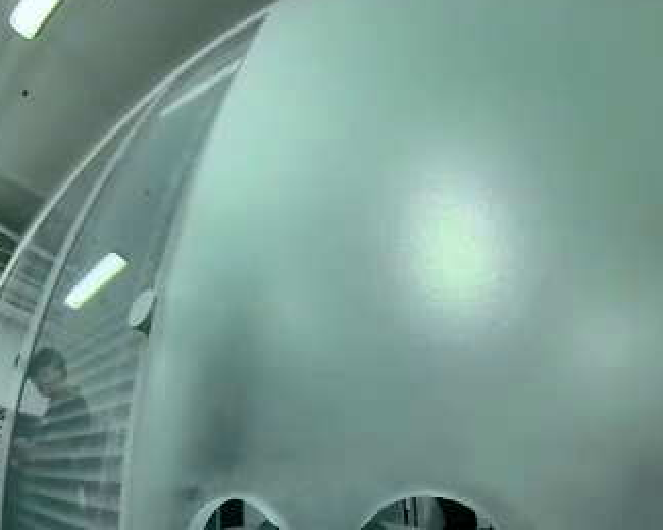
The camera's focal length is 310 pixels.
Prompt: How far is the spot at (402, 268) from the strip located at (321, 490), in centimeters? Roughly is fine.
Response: The distance is about 10cm.

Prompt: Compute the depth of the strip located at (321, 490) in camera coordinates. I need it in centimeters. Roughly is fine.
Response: 10cm.

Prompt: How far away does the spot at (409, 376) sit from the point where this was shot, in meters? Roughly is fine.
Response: Depth: 0.12m.

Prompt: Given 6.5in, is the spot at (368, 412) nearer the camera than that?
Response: Yep.

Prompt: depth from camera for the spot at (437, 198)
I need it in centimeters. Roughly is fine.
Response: About 16cm.

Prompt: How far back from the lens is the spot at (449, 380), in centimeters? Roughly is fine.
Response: 11cm or so.

